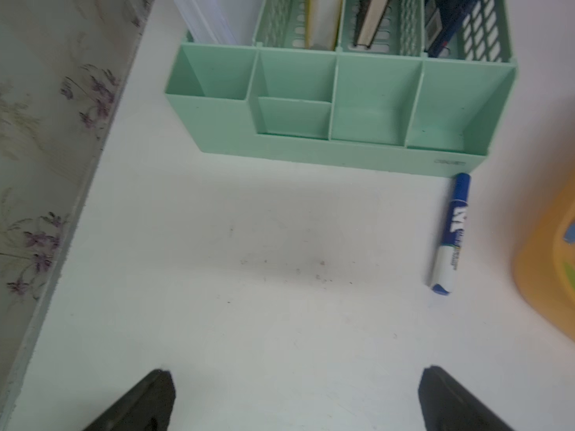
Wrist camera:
Question: Estimate the camera's range to the green organizer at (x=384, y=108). In centimeters, please. Number only.
Answer: 30

Question: What's the left-right and up-down distance between where the gripper is pointing and the green organizer (centimeters)? Number only. Positive means left and up.
Answer: [-10, +7]

